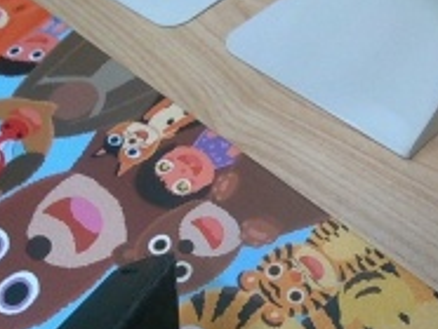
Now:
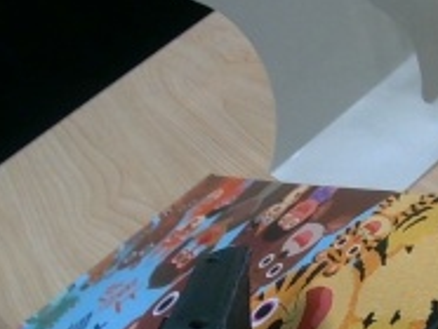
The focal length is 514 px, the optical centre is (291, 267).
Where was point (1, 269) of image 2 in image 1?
out of view
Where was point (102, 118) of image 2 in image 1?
out of view
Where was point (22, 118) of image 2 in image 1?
out of view
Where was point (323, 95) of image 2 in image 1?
out of view
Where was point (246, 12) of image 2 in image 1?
out of view
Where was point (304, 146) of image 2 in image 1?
out of view
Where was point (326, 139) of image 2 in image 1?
out of view
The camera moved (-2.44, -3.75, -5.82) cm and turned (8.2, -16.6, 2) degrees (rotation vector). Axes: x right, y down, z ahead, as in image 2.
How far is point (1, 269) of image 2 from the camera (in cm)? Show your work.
Match in image 1: out of view, so can't triangulate
Depth by eye ≈ 37.2 cm
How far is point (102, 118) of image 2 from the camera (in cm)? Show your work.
Match in image 1: out of view, so can't triangulate
Depth by eye ≈ 47.8 cm
